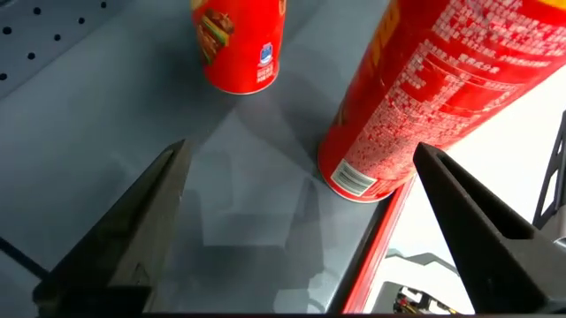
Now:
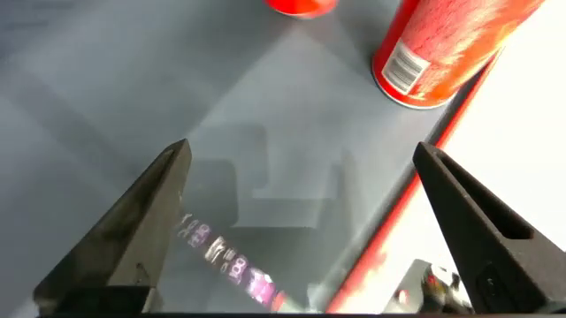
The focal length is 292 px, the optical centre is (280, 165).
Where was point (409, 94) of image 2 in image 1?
[358, 196]
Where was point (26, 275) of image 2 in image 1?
out of view
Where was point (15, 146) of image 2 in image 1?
out of view
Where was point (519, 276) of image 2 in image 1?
on the gripper
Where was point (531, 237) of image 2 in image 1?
on the gripper
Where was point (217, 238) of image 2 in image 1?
out of view
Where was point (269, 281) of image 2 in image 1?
out of view
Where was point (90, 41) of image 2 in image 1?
out of view
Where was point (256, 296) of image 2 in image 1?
out of view
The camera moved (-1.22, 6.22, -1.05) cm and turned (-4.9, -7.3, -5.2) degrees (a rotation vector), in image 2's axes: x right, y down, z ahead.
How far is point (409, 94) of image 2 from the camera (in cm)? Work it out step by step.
Match in image 1: (358, 196)
Lens distortion: small
Corrected for the turn = (358, 196) rotated by (4.9, 7.3, 5.2) degrees = (397, 181)
Parallax in y = 181 - 94 = 87 px
Pixels from centre = 181 - 165 = 16 px
Depth = (focal length * move down - pixels from centre * move ahead) / parallax = (292 * 6.22 - 16 * (-1.05)) / 87 = (1816.24 - (-16.8)) / 87 = 1833.04 / 87 = 21.1 cm
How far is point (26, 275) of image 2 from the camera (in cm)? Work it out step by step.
Match in image 1: out of view, so can't triangulate
Depth ~ 18.1 cm
